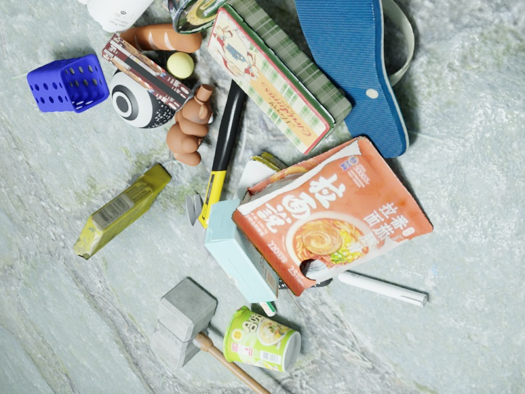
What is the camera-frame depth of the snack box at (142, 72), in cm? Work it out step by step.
Edges: (106, 44), (185, 103)
True span across the view ≈ 14.8 cm
Span in pixels = sqrt((185 - 106)^2 + (103 - 44)^2) = 99 px
Focal length ≈ 620 px
Depth = focal length * true span / span in pixels = 620 * 14.8 / 99 = 92.7 cm
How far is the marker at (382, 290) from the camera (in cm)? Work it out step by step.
Edges: (338, 274), (428, 301)
True span across the view ≈ 13.3 cm
Span in pixels = sqrt((428 - 338)^2 + (301 - 274)^2) = 94 px
Depth = focal length * true span / span in pixels = 620 * 13.3 / 94 = 87.7 cm
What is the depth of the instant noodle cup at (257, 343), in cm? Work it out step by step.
Edges: (226, 328), (295, 362)
True span across the view ≈ 13.1 cm
Span in pixels = sqrt((295 - 226)^2 + (362 - 328)^2) = 77 px
Depth = focal length * true span / span in pixels = 620 * 13.1 / 77 = 105.5 cm
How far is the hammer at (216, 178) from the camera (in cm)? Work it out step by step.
Edges: (240, 87), (198, 246)
True span across the view ≈ 25.3 cm
Span in pixels = sqrt((240 - 198)^2 + (246 - 87)^2) = 164 px
Depth = focal length * true span / span in pixels = 620 * 25.3 / 164 = 95.6 cm
